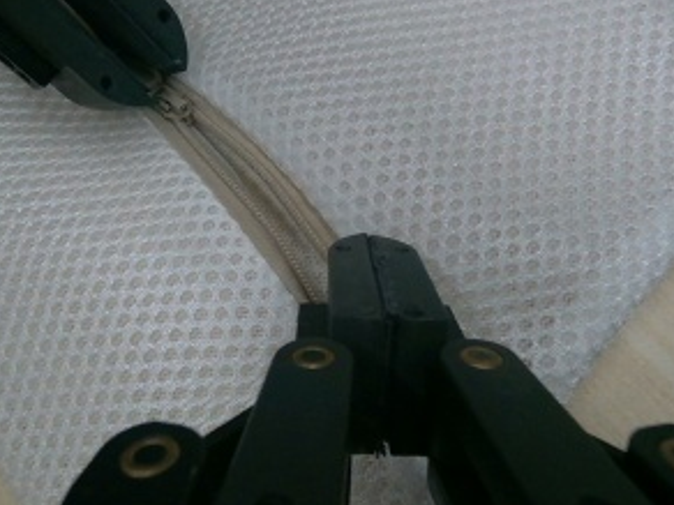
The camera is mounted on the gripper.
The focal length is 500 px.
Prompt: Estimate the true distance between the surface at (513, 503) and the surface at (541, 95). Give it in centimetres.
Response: It comes to 10.1 centimetres.

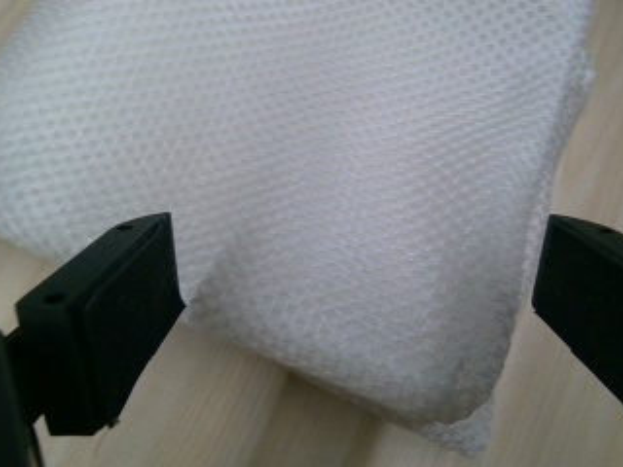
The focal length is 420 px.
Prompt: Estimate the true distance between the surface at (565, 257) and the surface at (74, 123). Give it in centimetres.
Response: It comes to 14.6 centimetres.

